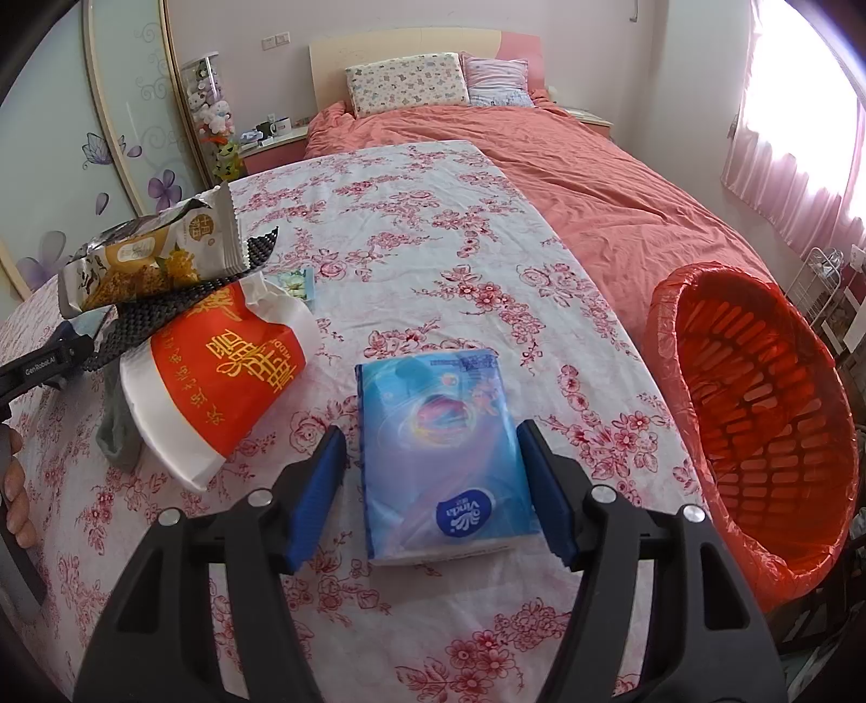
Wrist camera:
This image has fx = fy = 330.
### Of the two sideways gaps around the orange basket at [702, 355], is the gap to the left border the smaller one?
No.

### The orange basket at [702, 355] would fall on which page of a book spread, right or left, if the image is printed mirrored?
Left.

